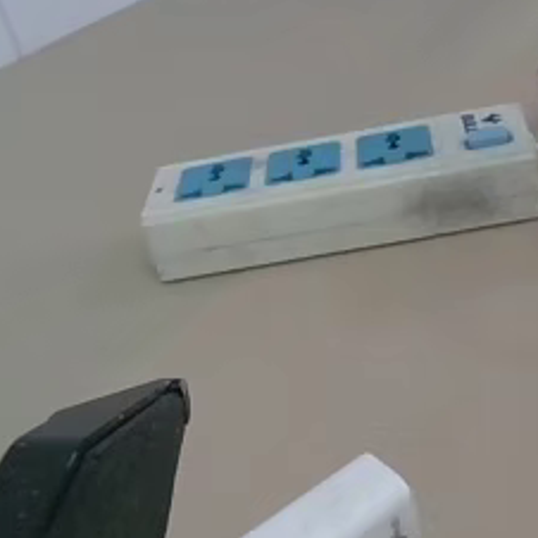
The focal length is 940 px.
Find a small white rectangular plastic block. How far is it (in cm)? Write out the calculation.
Location: (446, 172)
Edge pixels: (145, 226), (536, 158)
Apparent span = √((536 − 145)² + (226 − 158)²) = 397 px
Real span ≈ 16.3 cm
Depth = focal length × real span ÷ apparent span = 940 × 16.3 ÷ 397 = 38.6 cm
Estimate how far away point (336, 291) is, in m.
0.378
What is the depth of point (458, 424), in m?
0.303
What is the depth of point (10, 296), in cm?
41.5
